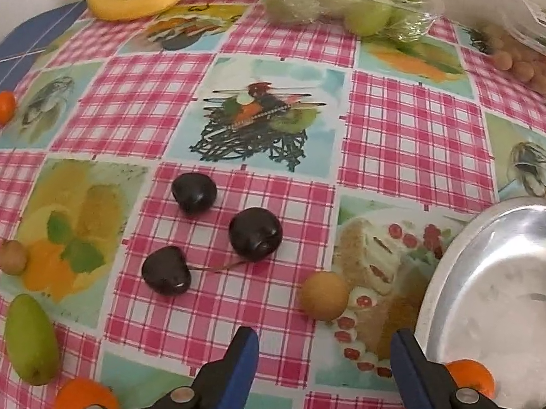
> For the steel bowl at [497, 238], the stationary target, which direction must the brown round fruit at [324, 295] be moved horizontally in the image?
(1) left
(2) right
2
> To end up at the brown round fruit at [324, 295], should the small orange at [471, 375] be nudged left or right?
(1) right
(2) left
2
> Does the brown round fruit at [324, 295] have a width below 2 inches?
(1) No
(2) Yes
2
